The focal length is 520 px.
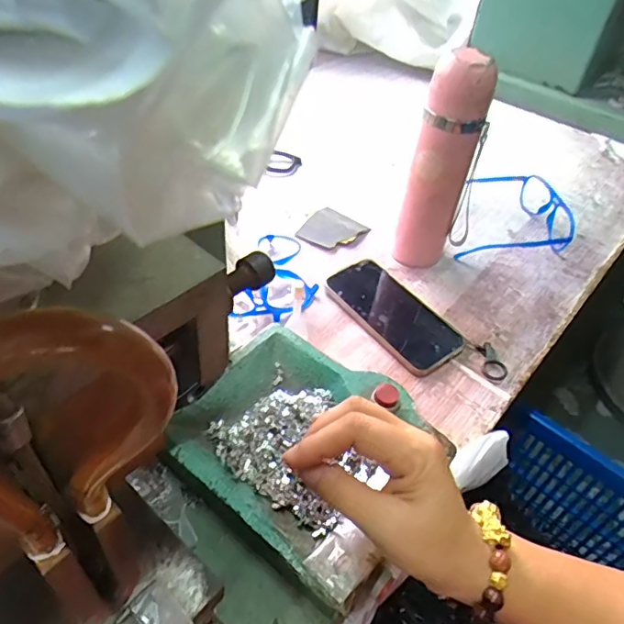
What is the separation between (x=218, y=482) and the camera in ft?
1.185

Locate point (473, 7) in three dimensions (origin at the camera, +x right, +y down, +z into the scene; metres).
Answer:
(0.276, -0.522, 0.899)

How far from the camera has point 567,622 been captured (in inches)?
11.54

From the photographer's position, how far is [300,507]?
36.0cm

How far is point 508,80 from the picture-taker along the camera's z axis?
3.456 feet

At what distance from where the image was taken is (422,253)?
2.095 feet

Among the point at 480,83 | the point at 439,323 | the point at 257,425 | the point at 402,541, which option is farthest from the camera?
the point at 439,323

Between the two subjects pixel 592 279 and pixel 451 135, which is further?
pixel 592 279

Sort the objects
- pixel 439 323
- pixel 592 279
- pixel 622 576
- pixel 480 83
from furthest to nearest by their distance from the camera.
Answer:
pixel 592 279 > pixel 439 323 > pixel 480 83 > pixel 622 576

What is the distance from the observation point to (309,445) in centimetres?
29.8

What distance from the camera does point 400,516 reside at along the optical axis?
285mm

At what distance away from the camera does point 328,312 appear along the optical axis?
584 mm

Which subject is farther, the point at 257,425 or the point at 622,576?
the point at 257,425

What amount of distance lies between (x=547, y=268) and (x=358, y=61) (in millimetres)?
714

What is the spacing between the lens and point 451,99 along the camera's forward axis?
1.665 feet

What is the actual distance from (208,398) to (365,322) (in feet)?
0.707

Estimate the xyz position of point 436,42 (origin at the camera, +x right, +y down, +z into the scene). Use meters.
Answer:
(0.265, -0.573, 1.116)

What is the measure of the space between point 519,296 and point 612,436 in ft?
3.291

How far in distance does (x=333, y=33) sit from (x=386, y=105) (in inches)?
7.26

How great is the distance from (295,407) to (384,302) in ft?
0.711

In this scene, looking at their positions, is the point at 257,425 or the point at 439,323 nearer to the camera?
the point at 257,425

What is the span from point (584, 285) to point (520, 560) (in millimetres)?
441

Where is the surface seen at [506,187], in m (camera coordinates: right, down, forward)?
(0.277, -0.177, 0.748)
